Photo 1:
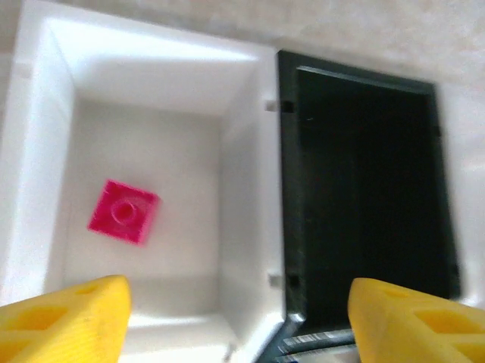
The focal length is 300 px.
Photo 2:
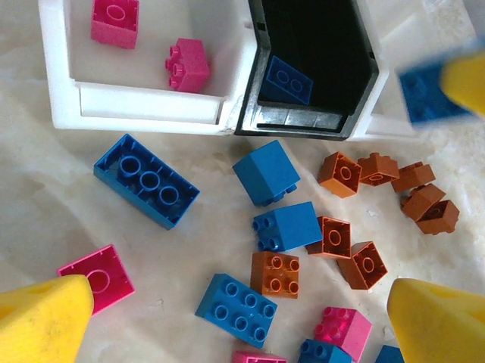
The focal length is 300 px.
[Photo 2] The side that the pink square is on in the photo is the right.
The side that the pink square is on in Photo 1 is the left.
